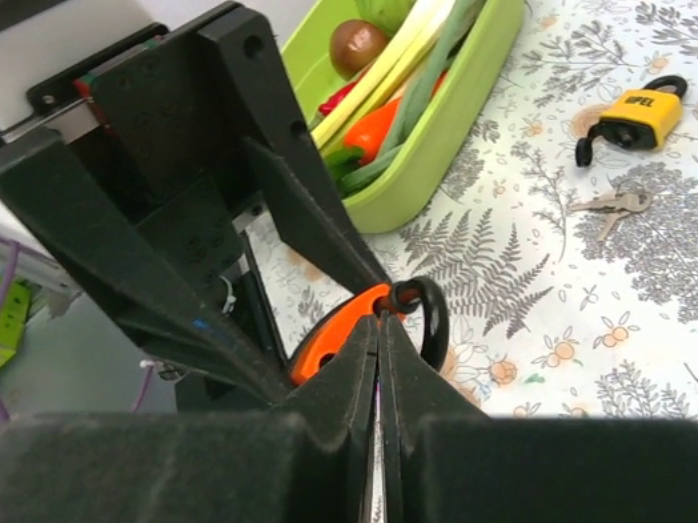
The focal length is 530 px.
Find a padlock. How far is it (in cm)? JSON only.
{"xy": [640, 120], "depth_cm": 37.0}
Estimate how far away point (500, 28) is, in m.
0.479
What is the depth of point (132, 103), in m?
0.165
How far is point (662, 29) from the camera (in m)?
0.441
